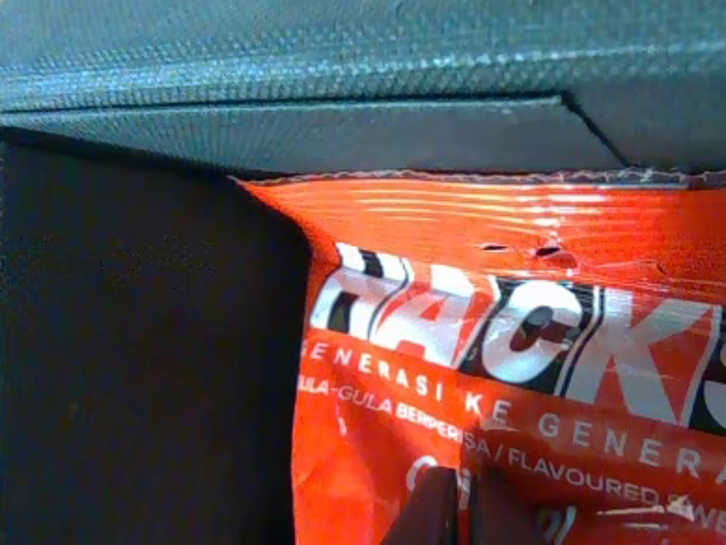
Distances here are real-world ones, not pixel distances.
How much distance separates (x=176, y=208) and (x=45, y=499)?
4.9cm

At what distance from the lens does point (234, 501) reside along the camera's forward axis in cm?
12.5

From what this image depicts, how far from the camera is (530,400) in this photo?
85 millimetres

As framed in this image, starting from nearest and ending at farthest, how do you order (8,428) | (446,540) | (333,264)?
(446,540) → (8,428) → (333,264)

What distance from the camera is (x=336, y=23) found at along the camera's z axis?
2.32 inches

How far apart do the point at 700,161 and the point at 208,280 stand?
0.085m

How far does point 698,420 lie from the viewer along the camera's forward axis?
0.075 m

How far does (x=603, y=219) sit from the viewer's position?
81 millimetres

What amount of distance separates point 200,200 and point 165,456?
0.045 m

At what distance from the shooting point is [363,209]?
0.102m

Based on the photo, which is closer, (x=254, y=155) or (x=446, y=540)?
(x=446, y=540)

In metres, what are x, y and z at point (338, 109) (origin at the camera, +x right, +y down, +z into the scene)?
(-0.002, -0.017, 0.065)

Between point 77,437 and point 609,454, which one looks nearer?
point 609,454

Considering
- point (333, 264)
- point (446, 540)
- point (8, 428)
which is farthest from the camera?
point (333, 264)

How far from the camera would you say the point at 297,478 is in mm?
108

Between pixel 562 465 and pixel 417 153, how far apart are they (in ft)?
0.157

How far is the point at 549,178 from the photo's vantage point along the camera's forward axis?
82mm

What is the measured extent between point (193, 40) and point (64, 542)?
0.077 meters

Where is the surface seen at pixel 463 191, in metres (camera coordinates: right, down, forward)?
(0.015, -0.012, 0.089)

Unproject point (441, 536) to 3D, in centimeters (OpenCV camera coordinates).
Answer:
(0.9, 3.1, 7.1)

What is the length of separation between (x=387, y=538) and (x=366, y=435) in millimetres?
32

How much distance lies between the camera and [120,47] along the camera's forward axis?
7.4 centimetres
